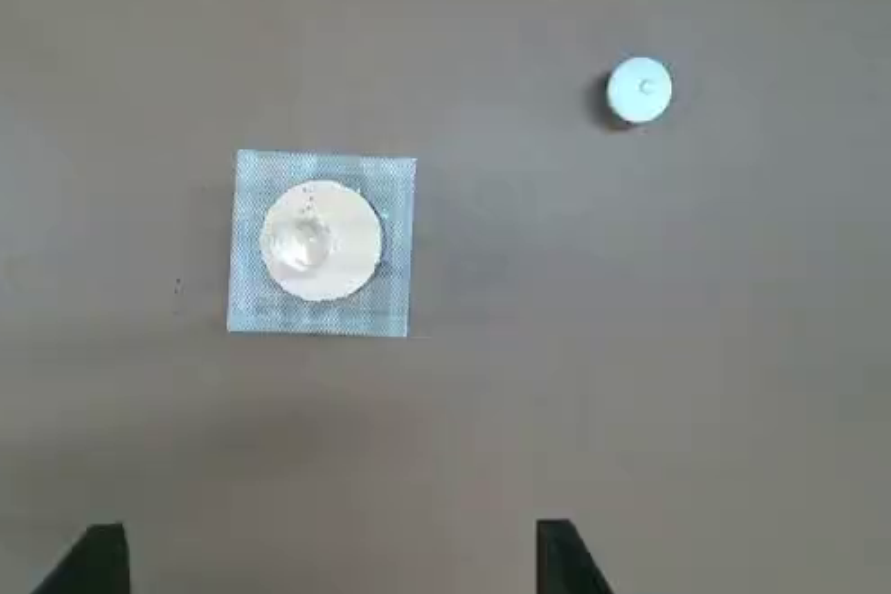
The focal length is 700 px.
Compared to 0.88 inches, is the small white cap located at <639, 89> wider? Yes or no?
Yes
